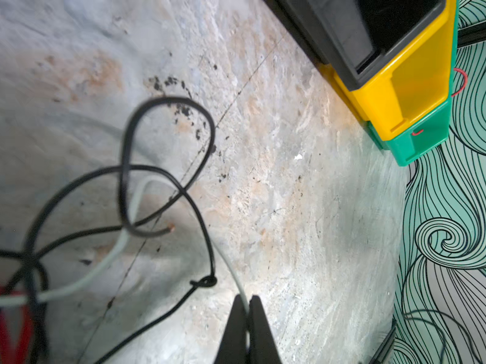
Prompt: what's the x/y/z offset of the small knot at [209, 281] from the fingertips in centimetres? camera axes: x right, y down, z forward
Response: (-1.9, -0.2, 1.9)

